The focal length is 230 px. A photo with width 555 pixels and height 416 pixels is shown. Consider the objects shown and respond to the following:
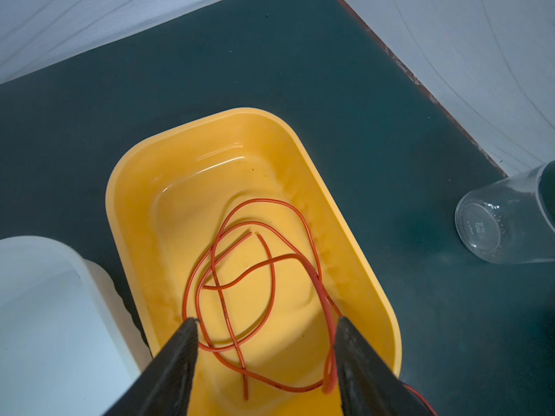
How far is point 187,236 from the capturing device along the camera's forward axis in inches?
9.04

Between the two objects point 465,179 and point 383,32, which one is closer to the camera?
point 465,179

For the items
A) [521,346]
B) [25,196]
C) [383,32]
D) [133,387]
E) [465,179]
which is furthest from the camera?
[383,32]

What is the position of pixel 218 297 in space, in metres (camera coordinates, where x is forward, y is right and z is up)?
(0.222, -0.057, -0.080)

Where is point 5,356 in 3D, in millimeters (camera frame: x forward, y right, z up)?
(179, -220, -112)

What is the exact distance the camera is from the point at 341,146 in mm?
297

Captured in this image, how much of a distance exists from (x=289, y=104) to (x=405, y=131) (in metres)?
0.161

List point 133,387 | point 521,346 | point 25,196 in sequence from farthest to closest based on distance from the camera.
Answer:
1. point 521,346
2. point 25,196
3. point 133,387

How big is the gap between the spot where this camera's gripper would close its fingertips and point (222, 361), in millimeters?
142

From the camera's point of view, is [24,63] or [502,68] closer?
[24,63]

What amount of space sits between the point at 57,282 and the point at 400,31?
1.772 ft

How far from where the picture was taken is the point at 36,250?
0.507 feet

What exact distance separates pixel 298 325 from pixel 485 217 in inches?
8.79

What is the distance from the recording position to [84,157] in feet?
0.766

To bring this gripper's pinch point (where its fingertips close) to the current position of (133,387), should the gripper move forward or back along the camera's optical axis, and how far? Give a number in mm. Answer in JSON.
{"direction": "back", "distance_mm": 33}

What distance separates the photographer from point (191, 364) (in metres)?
0.086

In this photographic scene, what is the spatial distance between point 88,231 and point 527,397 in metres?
0.465

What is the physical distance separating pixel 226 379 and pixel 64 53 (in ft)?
1.268

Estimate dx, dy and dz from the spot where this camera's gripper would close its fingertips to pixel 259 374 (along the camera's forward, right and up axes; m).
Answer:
(0.117, -0.011, -0.091)

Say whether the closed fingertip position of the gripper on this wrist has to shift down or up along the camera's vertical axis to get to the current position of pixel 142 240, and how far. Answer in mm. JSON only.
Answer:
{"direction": "up", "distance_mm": 22}

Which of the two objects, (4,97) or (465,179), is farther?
(465,179)

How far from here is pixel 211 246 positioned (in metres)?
0.230

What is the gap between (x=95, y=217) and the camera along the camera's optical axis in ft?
0.725

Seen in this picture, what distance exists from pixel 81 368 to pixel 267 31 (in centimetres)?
41.3

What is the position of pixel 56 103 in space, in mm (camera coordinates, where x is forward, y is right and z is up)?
(243, -247, 109)

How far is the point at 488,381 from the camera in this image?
0.836ft

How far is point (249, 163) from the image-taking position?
261mm
